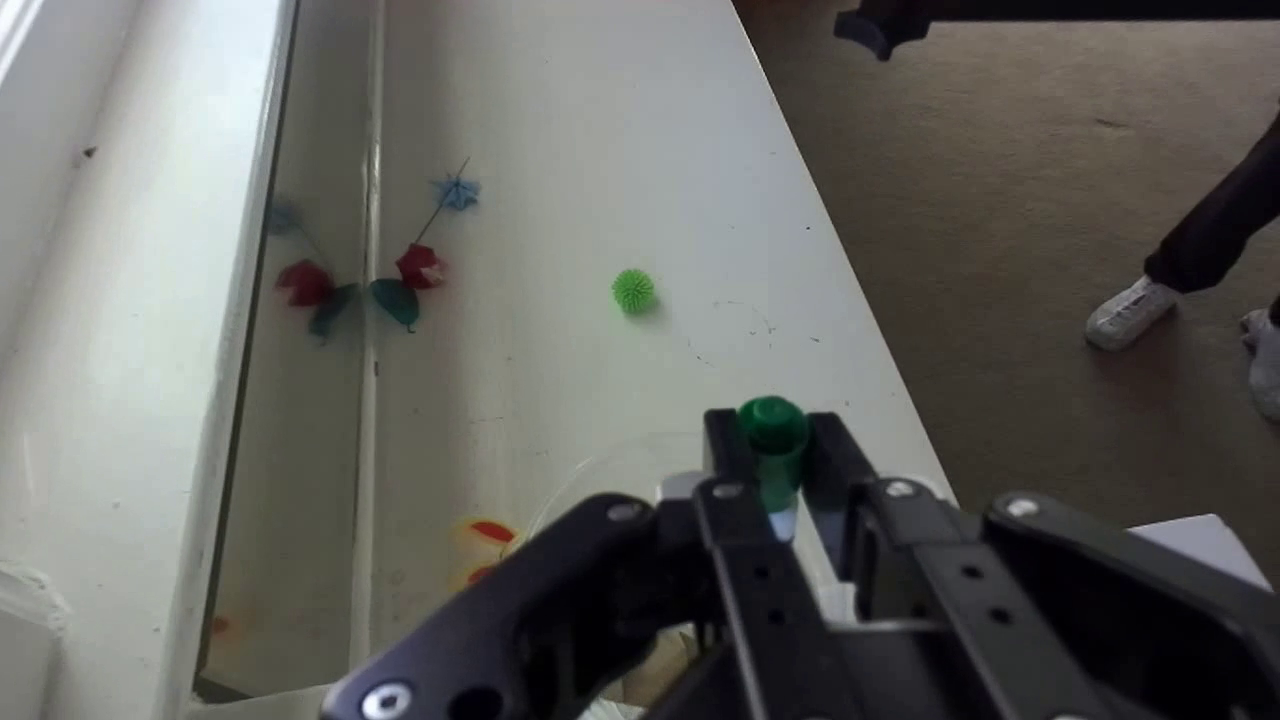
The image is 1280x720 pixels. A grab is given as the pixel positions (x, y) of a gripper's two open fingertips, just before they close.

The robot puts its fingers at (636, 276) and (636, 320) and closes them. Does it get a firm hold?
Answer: Yes

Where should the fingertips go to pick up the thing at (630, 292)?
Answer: [[603, 298], [663, 297]]

